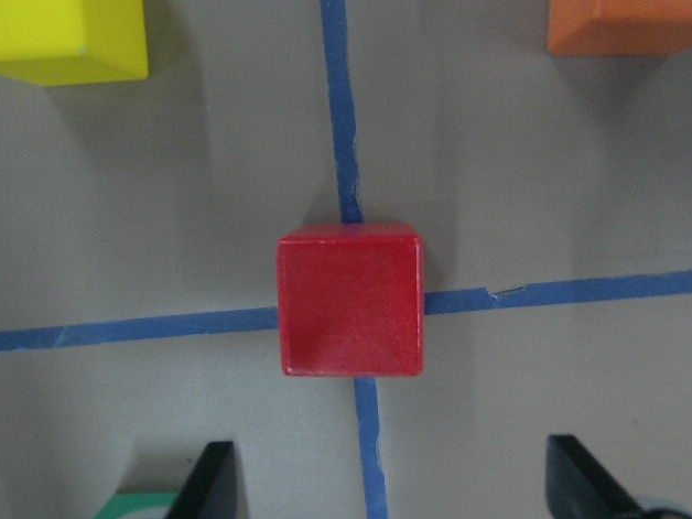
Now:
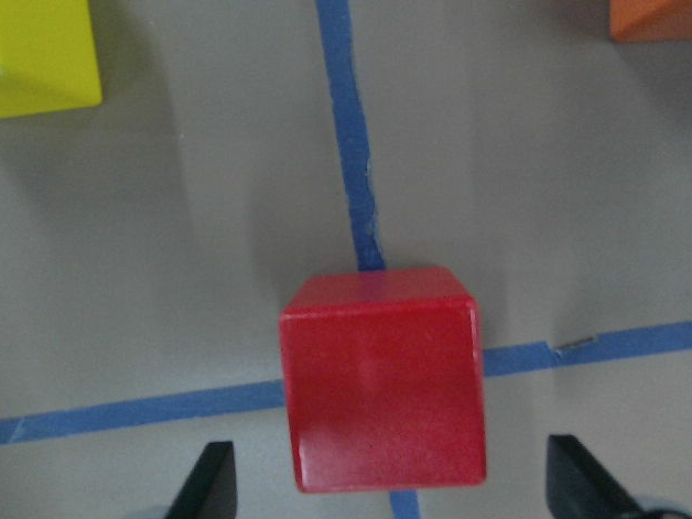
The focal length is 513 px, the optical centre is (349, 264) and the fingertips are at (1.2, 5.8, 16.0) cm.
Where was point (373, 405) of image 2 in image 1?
[341, 311]
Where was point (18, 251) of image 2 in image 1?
[72, 191]
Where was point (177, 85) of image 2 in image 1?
[208, 67]
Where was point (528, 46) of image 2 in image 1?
[483, 55]
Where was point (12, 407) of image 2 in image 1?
[58, 317]
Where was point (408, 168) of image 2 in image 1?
[385, 144]
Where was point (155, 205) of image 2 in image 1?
[185, 161]
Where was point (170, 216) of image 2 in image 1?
[196, 171]
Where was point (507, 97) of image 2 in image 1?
[465, 93]
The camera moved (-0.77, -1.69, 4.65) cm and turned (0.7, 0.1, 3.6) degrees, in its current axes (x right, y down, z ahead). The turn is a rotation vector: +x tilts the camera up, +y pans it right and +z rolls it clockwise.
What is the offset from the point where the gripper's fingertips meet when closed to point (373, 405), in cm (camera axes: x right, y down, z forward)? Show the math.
Match in image 1: (341, 311)
Lens distortion: small
Corrected for the turn = (341, 311) rotated by (-0.7, -0.1, -3.6) degrees = (343, 318)
Shift in y = 318 − 405 = -87 px
Pixels from centre = 318 − 264 = 54 px
Depth = (focal length × move down − pixels from centre × move ahead) ÷ shift = (513 × (-1.69) − 54 × 4.65) ÷ (-87) = (-866.97 − 251.1) ÷ (-87) = -1118.07 ÷ (-87) = 12.9 cm
Right of the camera = (x − centre x) × depth ÷ focal length = (373 − 349) × 12.9 ÷ 513 = 0.6 cm
Down from the camera = (y − centre y) × depth ÷ focal length = (405 − 264) × 12.9 ÷ 513 = 3.5 cm
From the fingertips = (right, down, depth) − fingertips = (0.6, 3.5, 12.9) − (1.2, 5.8, 16.0) = (-0.6, -2.3, -3.1) cm
Between the fingers? no
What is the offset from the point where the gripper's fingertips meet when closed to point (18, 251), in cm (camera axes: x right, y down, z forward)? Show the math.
Match in image 1: (72, 191)
Lens distortion: small
Corrected for the turn = (72, 191) rotated by (-0.7, -0.1, -3.6) degrees = (67, 215)
Shift in x = 67 − 18 = 49 px
Pixels from centre = 67 − 349 = -282 px
Depth = (focal length × move right − pixels from centre × move ahead) ÷ shift = (513 × (-0.77) − (-282) × 4.65) ÷ 49 = (-395.01 − (-1311.3)) ÷ 49 = 916.29 ÷ 49 = 18.7 cm
Right of the camera = (x − centre x) × depth ÷ focal length = (18 − 349) × 18.7 ÷ 513 = -12.1 cm
Down from the camera = (y − centre y) × depth ÷ focal length = (251 − 264) × 18.7 ÷ 513 = -0.5 cm
From the fingertips = (right, down, depth) − fingertips = (-12.1, -0.5, 18.7) − (1.2, 5.8, 16.0) = (-13.3, -6.3, 2.7) cm
Between the fingers? no
